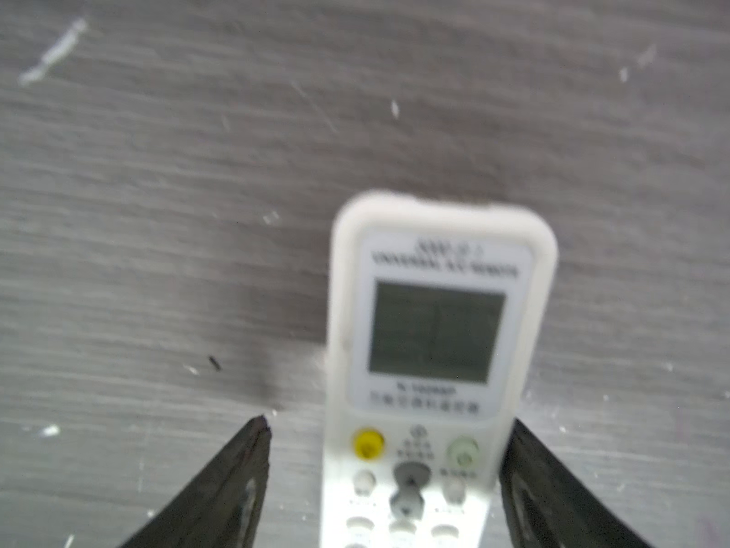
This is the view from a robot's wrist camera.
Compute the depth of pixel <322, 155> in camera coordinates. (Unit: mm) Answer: 80 mm
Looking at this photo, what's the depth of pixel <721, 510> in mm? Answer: 115 mm
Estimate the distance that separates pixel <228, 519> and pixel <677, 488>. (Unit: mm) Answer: 155 mm
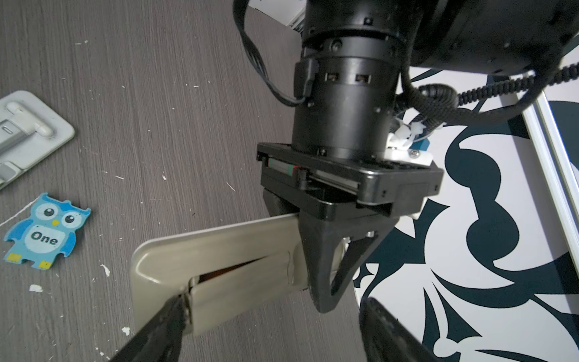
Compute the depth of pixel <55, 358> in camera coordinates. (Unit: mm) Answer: 223 mm
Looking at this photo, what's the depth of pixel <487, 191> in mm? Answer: 470 mm
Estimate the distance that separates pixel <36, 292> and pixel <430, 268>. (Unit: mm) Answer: 680 mm
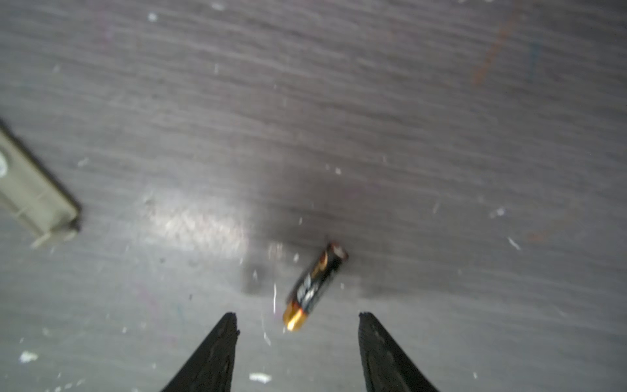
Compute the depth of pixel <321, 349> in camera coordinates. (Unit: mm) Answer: 120 mm
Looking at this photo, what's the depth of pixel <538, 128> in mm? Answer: 80 mm
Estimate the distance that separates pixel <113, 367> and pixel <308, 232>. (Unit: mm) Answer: 143 mm
